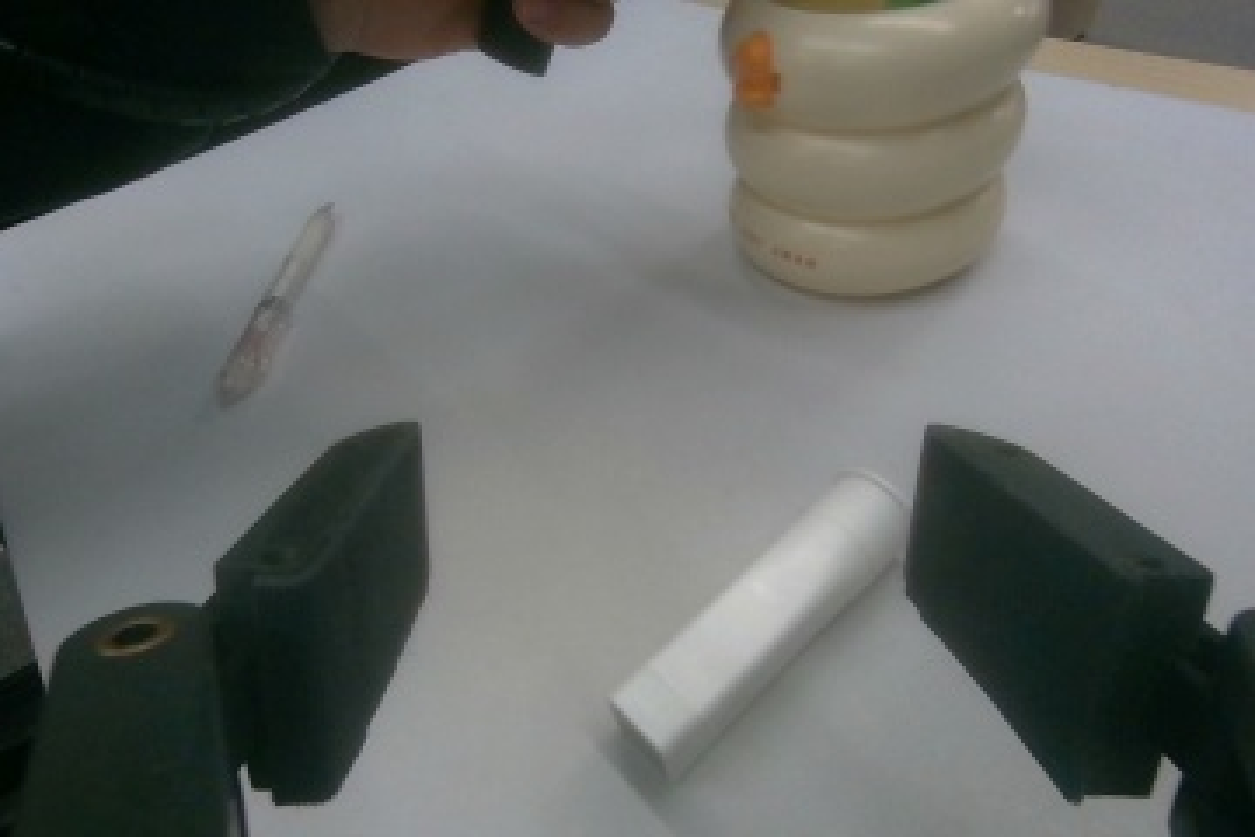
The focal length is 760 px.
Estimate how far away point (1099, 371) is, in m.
0.243
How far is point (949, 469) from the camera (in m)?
0.088
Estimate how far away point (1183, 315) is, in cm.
25.4
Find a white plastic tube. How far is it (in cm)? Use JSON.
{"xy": [678, 702], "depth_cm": 16.7}
